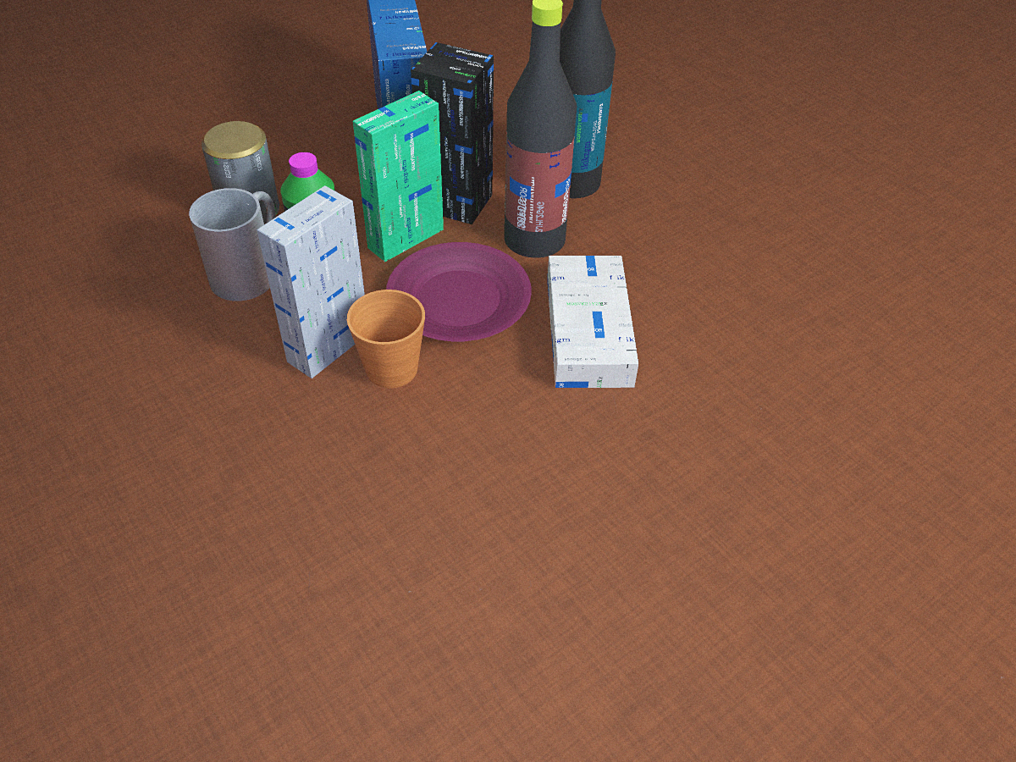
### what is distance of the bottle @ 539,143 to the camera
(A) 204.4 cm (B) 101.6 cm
(B) 101.6 cm

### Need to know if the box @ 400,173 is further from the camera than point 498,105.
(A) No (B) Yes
(A) No

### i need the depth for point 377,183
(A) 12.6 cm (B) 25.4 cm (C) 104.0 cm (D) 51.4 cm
(C) 104.0 cm

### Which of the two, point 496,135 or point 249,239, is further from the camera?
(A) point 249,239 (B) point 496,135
(B) point 496,135

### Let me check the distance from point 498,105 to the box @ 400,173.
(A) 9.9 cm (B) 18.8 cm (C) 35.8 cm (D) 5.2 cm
(C) 35.8 cm

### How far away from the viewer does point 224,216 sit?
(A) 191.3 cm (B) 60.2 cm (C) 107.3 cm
(C) 107.3 cm

